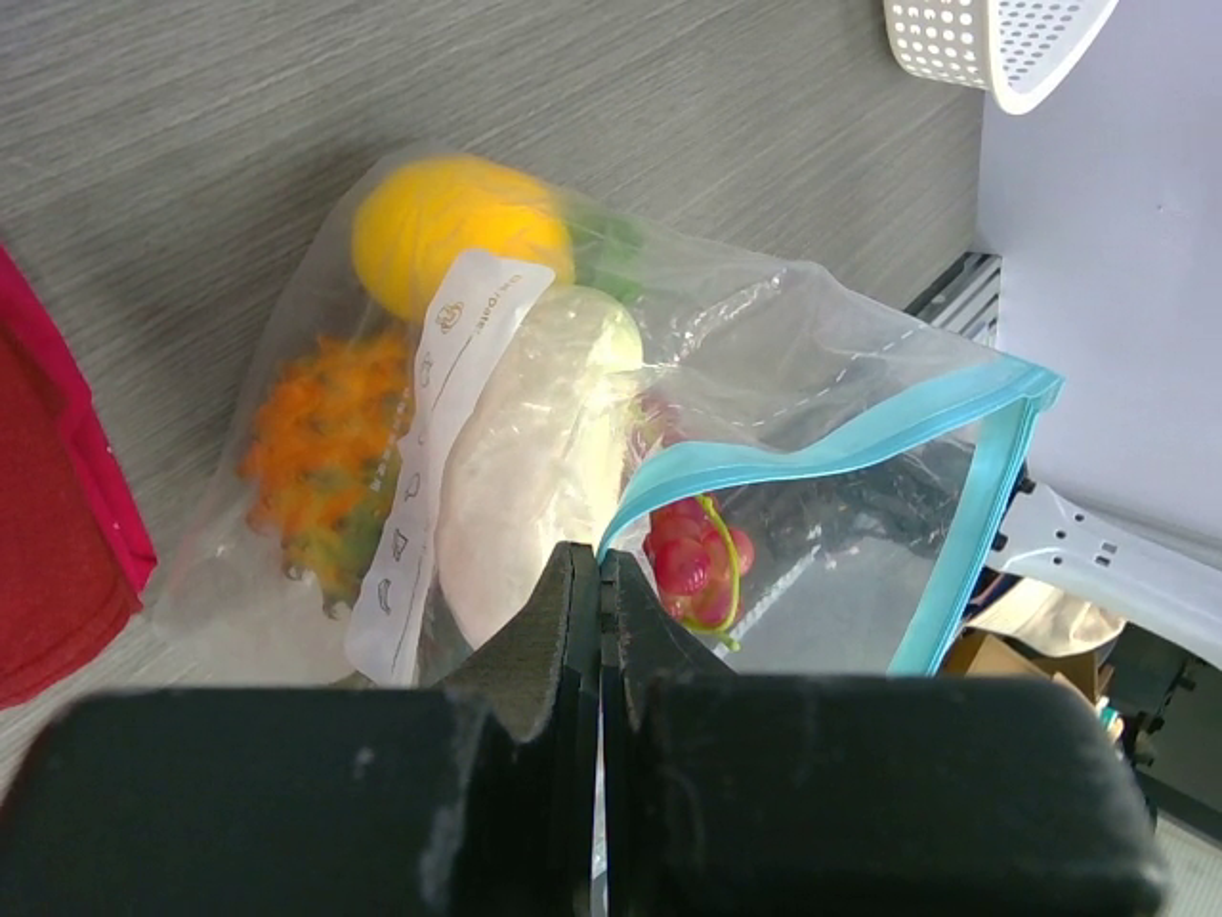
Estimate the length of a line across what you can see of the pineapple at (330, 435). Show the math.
True size ≈ 8.5 cm
Edges: (286, 570), (363, 340)
Size in the image = sqrt((363 - 286)^2 + (570 - 340)^2) = 243 px
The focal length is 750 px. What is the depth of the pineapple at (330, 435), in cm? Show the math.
Distance from the camera = focal length * true size / size in the image = 750 * 8.5 / 243 = 26.2 cm
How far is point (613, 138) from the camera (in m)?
0.378
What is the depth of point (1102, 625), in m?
1.002
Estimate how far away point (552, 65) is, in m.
0.340
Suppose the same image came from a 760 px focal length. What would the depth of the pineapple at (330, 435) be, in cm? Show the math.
Distance from the camera = focal length * true size / size in the image = 760 * 8.5 / 243 = 26.6 cm
